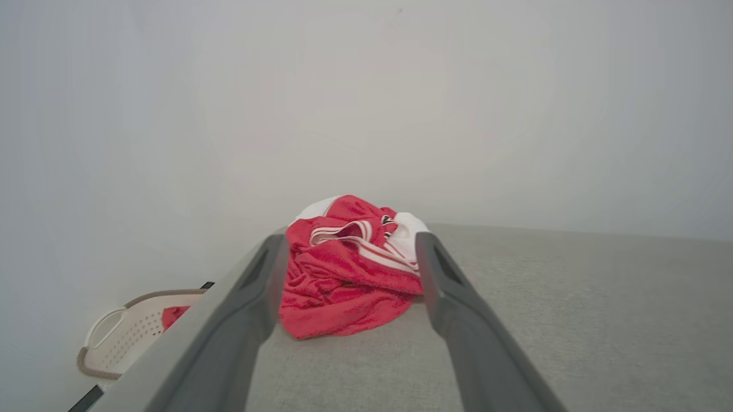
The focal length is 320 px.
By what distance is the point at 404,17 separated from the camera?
539mm

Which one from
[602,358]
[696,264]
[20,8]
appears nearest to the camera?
[602,358]

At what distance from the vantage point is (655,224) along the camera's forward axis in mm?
630

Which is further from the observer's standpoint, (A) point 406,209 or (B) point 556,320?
(A) point 406,209

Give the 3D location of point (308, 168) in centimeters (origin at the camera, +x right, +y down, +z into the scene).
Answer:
(-13.1, -8.5, 71.2)

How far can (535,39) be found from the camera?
0.522 meters

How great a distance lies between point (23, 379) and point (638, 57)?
45.93 inches

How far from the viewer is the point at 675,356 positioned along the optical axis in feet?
0.838

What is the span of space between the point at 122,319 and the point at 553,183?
3.102ft

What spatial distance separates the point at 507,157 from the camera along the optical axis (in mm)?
622

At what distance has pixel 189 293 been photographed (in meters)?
0.747

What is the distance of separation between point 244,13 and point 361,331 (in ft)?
1.994

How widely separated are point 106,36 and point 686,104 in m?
1.108

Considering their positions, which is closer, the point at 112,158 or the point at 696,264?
the point at 696,264

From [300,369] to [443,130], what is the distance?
487 millimetres

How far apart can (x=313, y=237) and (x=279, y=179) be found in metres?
0.398

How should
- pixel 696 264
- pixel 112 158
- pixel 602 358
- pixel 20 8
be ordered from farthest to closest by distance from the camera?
pixel 112 158, pixel 20 8, pixel 696 264, pixel 602 358

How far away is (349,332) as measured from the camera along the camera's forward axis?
0.308 m

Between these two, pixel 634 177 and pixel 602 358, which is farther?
pixel 634 177

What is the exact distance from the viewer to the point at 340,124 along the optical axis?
650mm

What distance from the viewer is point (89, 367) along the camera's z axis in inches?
23.50

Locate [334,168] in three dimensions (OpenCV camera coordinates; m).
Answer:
(-0.073, -0.082, 0.701)

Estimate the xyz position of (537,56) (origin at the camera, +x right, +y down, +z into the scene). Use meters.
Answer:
(0.288, -0.253, 0.533)
